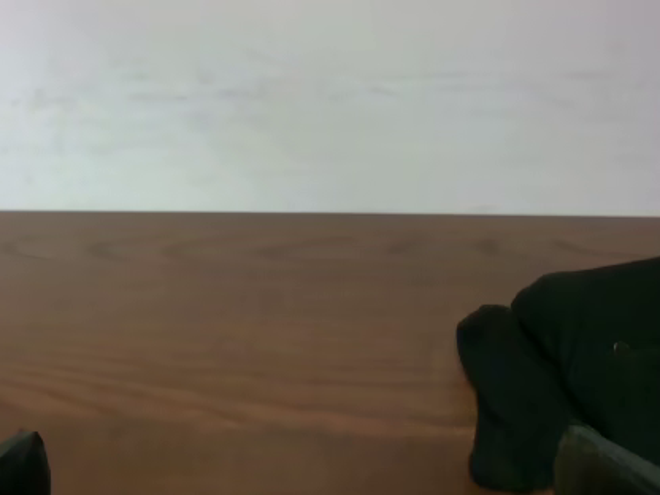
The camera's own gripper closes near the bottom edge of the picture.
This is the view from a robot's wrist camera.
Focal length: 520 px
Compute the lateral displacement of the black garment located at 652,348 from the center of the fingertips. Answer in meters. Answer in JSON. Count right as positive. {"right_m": 0.211}
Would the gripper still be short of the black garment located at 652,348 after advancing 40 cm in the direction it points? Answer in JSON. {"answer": false}
